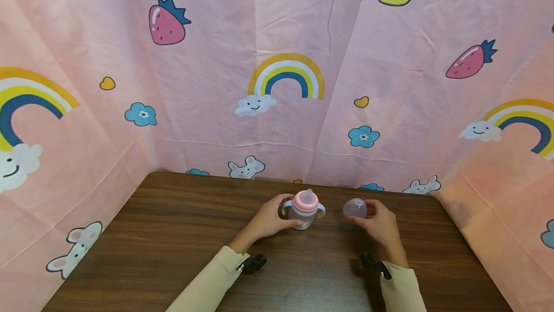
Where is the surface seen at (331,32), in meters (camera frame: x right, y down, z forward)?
(0.093, -0.274, 0.417)

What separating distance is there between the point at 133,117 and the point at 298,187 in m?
0.54

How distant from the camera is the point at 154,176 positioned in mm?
698

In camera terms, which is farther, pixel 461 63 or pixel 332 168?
pixel 332 168

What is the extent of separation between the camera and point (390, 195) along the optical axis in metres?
0.73

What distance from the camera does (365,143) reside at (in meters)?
0.59

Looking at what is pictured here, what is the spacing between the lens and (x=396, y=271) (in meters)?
0.42

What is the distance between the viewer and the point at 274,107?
1.785 feet

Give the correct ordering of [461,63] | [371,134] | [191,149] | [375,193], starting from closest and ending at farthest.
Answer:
1. [461,63]
2. [371,134]
3. [191,149]
4. [375,193]

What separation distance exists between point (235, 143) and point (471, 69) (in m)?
0.59

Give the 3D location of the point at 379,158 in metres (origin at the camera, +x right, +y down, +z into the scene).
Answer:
(0.283, 0.011, 0.627)

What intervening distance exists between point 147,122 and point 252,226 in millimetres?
452

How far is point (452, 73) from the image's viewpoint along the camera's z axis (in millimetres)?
447

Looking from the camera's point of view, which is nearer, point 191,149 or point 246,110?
point 246,110

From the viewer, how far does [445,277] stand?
0.53 m

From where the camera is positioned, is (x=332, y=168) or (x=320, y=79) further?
(x=332, y=168)

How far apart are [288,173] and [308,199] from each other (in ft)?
0.69

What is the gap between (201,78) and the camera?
47.9 cm

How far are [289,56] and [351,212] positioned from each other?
1.529 ft

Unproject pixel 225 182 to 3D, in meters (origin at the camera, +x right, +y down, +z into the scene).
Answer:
(-0.203, 0.100, 0.703)

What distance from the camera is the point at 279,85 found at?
49.8 centimetres

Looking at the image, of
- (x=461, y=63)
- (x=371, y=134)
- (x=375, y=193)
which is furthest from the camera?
(x=375, y=193)

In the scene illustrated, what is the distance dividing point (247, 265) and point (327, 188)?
380mm
